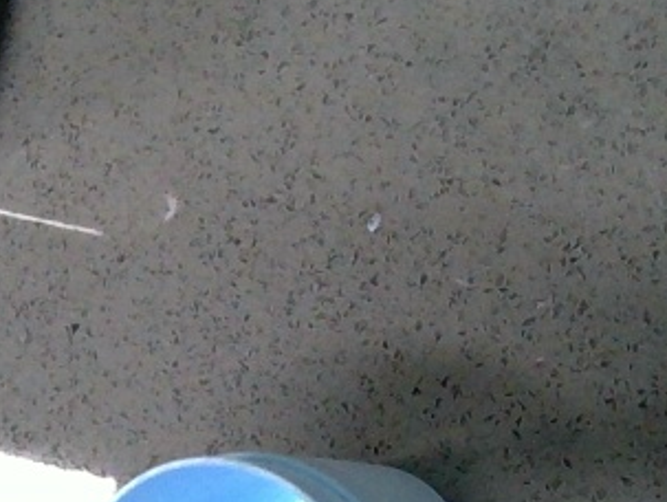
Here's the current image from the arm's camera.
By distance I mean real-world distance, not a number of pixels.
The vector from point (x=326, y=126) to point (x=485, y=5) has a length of 5.9 cm.
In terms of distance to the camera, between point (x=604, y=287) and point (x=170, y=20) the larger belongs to point (x=170, y=20).
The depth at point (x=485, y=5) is 27.3 cm.
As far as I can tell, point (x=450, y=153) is 26.9 cm from the camera.
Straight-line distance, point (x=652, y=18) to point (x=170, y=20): 15.9 cm.
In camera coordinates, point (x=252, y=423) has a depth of 27.9 cm.
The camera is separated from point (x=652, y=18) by 25.4 cm.
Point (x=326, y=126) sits 28.7 cm from the camera.
